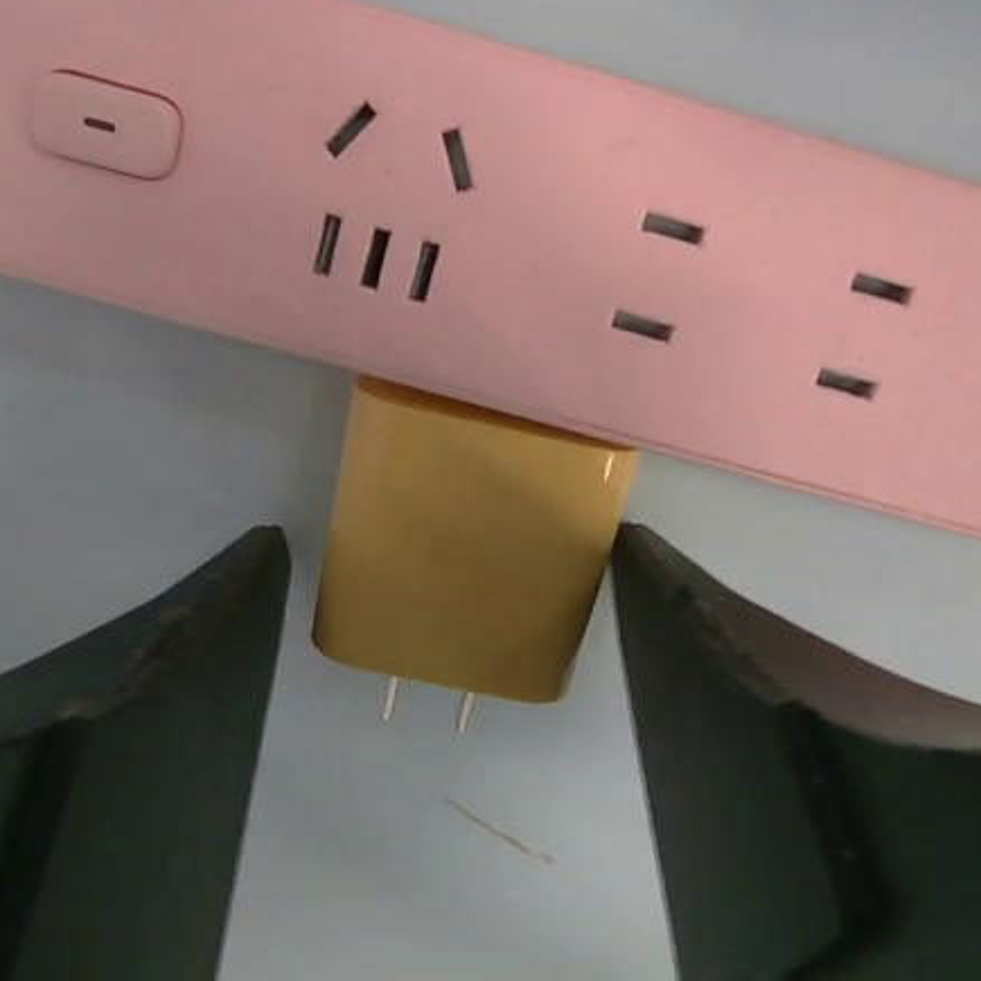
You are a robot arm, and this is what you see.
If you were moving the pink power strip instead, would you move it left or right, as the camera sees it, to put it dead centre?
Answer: Left
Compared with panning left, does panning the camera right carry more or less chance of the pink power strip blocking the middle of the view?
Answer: More
